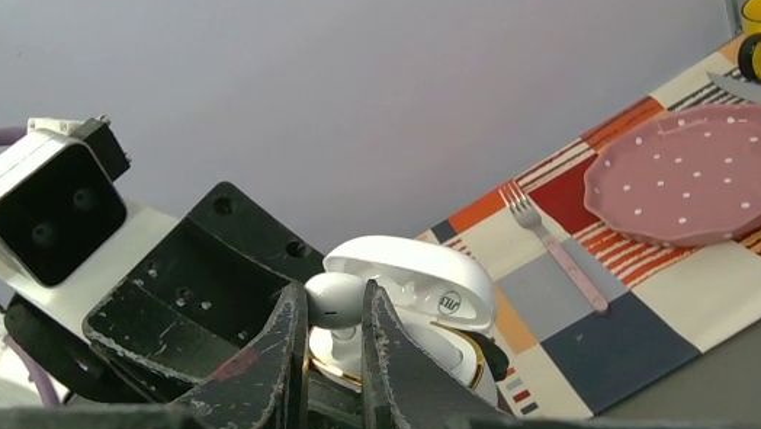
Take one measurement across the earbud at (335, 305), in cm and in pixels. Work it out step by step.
Real size ≈ 1.4 cm
Opposite edges: (335, 272), (335, 329)
Apparent size = 329 − 272 = 57 px
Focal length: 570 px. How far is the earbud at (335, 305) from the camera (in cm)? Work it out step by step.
Depth = focal length × real size ÷ apparent size = 570 × 1.4 ÷ 57 = 14.0 cm
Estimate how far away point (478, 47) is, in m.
0.66
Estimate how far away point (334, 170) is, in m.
0.67
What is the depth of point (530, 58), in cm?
68.1
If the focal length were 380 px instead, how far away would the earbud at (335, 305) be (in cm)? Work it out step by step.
Depth = focal length × real size ÷ apparent size = 380 × 1.4 ÷ 57 = 9.3 cm
